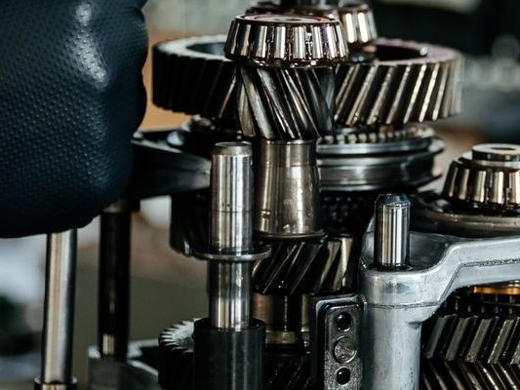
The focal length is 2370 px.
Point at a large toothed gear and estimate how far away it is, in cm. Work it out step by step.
Position in the image: (354, 86)
Edges: (152, 79), (460, 89)
Apparent size = √((460 − 152)² + (89 − 79)²) = 308 px
Real size ≈ 11.7 cm
Distance from the camera = focal length × real size / apparent size = 2370 × 11.7 / 308 = 90.0 cm
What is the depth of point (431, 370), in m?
0.868
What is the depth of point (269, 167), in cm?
85.9
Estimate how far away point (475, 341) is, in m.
0.856
